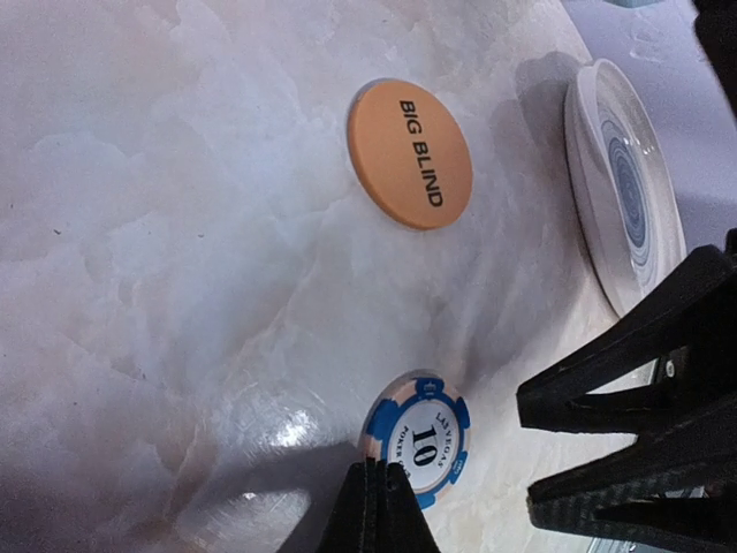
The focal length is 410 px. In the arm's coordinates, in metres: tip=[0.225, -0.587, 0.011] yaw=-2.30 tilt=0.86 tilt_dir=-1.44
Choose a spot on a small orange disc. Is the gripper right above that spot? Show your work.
Small orange disc: at (410, 156)
Going straight down, the gripper lands at: (363, 474)
Offset right in the picture ≈ 0.016 m
Offset up in the picture ≈ 0.089 m
Picture right, in the arm's axes = (cos(yaw), sin(yaw)) = (cos(-2.30), sin(-2.30)) = (-0.666, -0.746)
Picture up, in the arm's axes = (-sin(yaw), cos(yaw)) = (0.746, -0.666)
Move = offset right * picture right + offset up * picture up = 0.016 * (-0.666, -0.746) + 0.089 * (0.746, -0.666) = (0.056, -0.071) m
New position = tip + move = (0.225, -0.587) + (0.056, -0.071) = (0.281, -0.658) m
Distance to move = sqrt(0.056^2 + (-0.071)^2) = 0.090 m
Lined up (within 0.02 m)? 0.090 >= 0.02, so no
